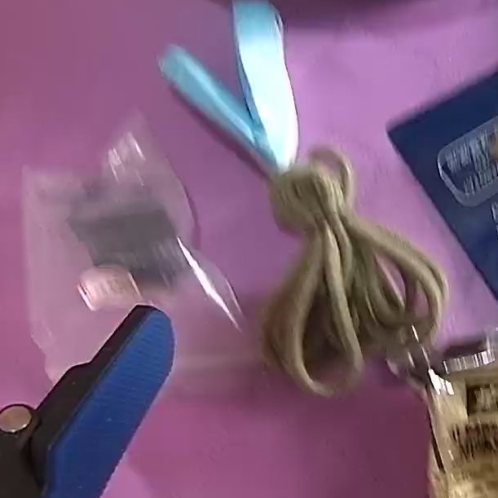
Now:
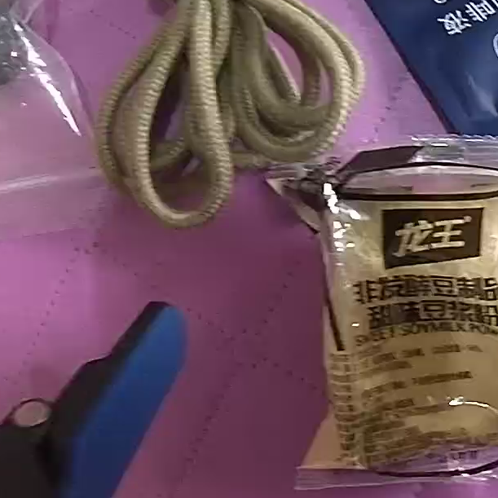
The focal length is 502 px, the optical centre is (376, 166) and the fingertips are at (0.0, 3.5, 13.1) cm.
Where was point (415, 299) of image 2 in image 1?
[488, 436]
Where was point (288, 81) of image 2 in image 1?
[396, 295]
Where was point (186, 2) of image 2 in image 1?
[319, 240]
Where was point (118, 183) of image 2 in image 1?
[277, 367]
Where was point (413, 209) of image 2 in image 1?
[485, 379]
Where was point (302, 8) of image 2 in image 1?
[404, 243]
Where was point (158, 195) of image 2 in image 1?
[310, 377]
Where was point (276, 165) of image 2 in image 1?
[391, 353]
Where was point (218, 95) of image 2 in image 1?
[350, 309]
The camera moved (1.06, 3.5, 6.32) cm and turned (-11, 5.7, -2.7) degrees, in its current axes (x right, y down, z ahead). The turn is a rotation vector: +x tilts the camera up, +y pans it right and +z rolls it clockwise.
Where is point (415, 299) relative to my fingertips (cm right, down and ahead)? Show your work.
Match in image 1: (488, 436)
Lens distortion: too large to triangulate
Estimated depth ≈ 11.3 cm
Right of the camera = (x - centre x) * depth / focal length = (415 - 376) * 11.3 / 502 = 0.9 cm
Down from the camera = (y - centre y) * depth / focal length = (299 - 166) * 11.3 / 502 = 3.0 cm
From the fingertips = (right, down, depth) - fingertips = (0.9, 3.0, 11.3) - (0.0, 3.5, 13.1) = (0.9, -0.5, -1.8) cm
Between the fingers? yes
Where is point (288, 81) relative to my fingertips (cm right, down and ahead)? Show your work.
Match in image 1: (396, 295)
Lens distortion: small
Without the rotation = (396, 295) rotated by (11, -5.7, 2.7) degrees = (342, 196)
Shift in y = 196 - 81 = 115 px
Pixels from centre = 196 - 166 = 30 px
Depth = (focal length * move down - pixels from centre * move ahead) / shift = (502 * 3.5 - 30 * 6.32) / 115 = (1757 - 189.6) / 115 = 1567.4 / 115 = 13.6 cm
Right of the camera = (x - centre x) * depth / focal length = (288 - 376) * 13.6 / 502 = -2.4 cm
Down from the camera = (y - centre y) * depth / focal length = (81 - 166) * 13.6 / 502 = -2.3 cm
From the fingertips = (right, down, depth) - fingertips = (-2.4, -2.3, 13.6) - (0.0, 3.5, 13.1) = (-2.4, -5.8, 0.5) cm
Between the fingers? no
